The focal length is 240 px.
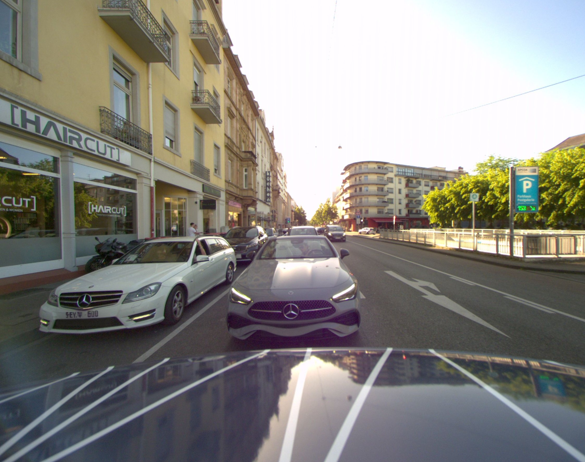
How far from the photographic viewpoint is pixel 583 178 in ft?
52.1

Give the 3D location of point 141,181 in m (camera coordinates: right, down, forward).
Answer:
(-6.05, -2.01, 10.07)

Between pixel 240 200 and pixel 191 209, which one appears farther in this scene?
pixel 240 200

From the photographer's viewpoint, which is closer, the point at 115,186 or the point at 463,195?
the point at 115,186

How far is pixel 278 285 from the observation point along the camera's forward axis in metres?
3.30

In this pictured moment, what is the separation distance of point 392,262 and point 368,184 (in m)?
53.1

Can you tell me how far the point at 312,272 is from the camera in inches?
150

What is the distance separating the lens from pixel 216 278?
5991mm

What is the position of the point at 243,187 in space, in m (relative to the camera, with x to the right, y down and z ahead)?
(-4.78, -4.36, 24.30)

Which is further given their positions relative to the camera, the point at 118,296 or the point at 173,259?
the point at 173,259

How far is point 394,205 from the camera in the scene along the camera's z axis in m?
61.9

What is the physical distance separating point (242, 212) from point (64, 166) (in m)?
17.2

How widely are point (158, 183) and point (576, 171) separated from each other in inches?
1111

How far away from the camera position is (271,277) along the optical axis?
365cm

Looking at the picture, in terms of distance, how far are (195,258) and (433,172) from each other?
254ft

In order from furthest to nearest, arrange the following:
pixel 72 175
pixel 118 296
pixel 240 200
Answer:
pixel 240 200 → pixel 72 175 → pixel 118 296

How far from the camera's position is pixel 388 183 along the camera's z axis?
59470 millimetres

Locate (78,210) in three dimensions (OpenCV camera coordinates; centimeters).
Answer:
(-2905, -282, 3482)

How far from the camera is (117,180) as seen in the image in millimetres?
10577

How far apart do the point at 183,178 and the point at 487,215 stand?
101 ft

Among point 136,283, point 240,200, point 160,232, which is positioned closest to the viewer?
point 136,283

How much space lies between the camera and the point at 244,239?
12833 mm

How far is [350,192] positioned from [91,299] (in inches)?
2691
